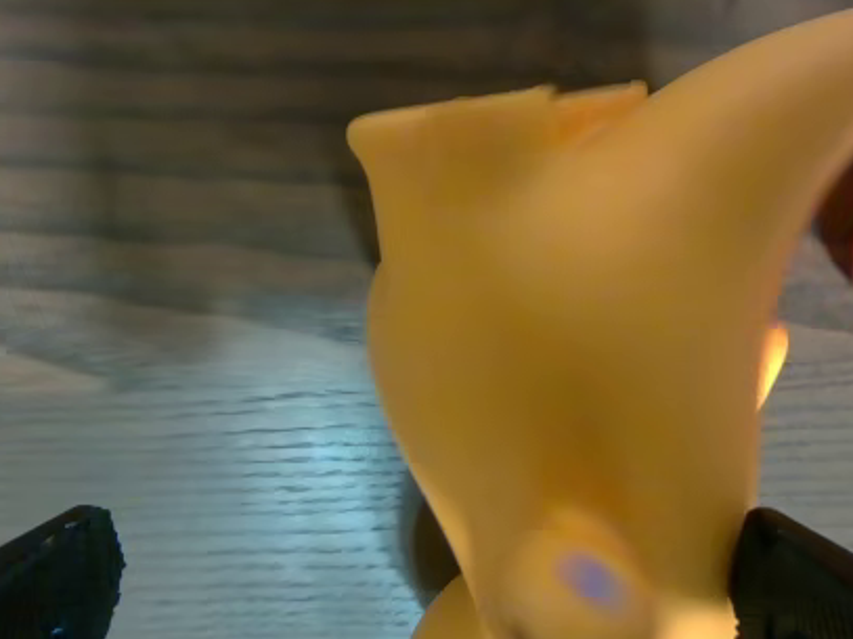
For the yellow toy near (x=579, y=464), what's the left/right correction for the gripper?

The sideways correction needed to align the end effector with the yellow toy near (x=579, y=464) is 2.2 centimetres right.

